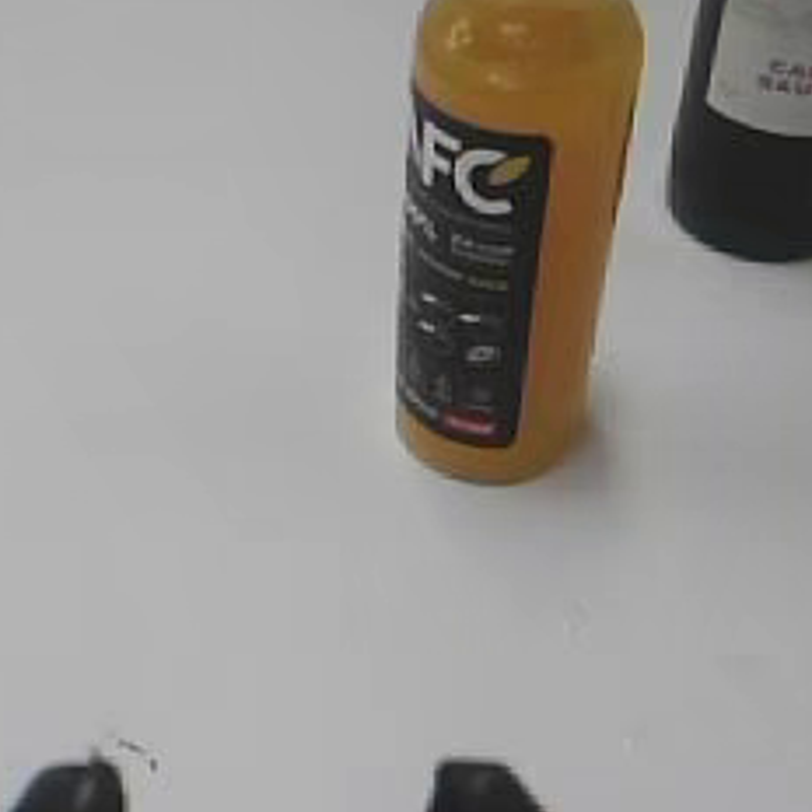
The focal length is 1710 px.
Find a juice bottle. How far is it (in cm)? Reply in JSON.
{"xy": [526, 40], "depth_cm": 37.3}
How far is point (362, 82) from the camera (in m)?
0.603
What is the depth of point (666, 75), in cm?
60.6
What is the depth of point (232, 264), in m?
0.536
